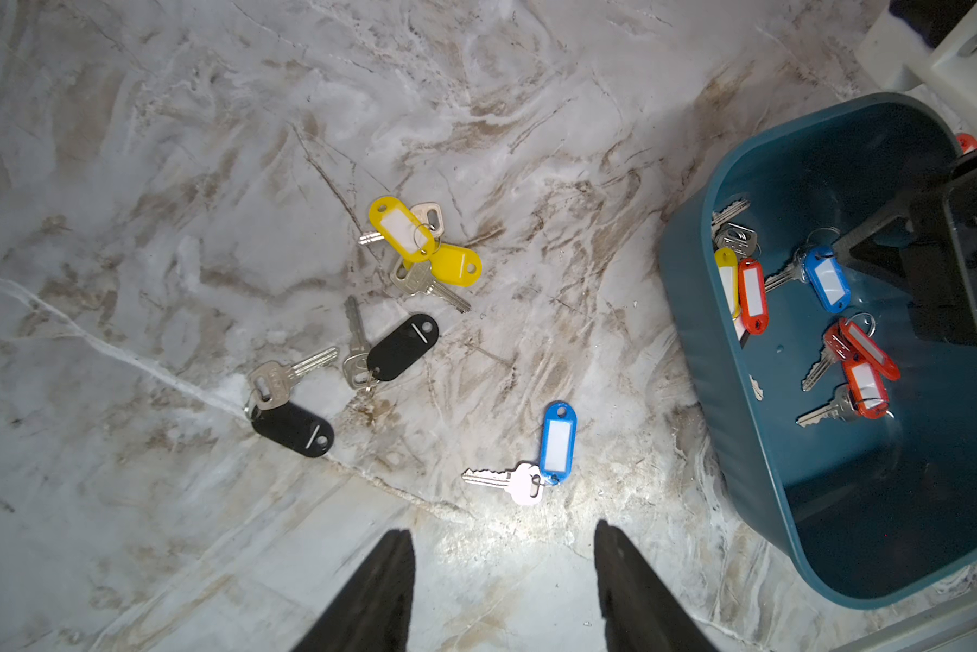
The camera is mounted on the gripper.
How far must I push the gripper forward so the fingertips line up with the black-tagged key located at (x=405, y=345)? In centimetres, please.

13.7 centimetres

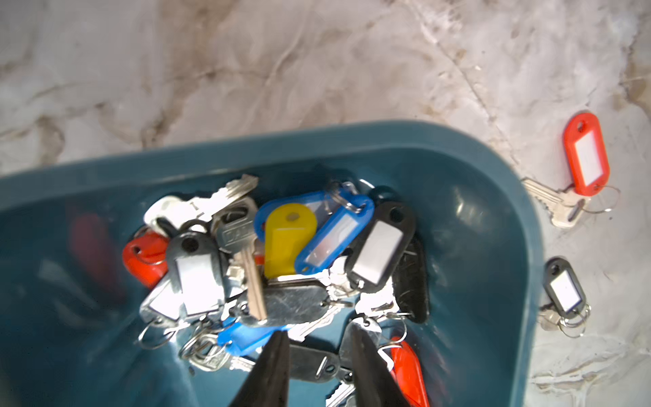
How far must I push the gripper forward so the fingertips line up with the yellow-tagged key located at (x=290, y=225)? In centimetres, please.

2.3 centimetres

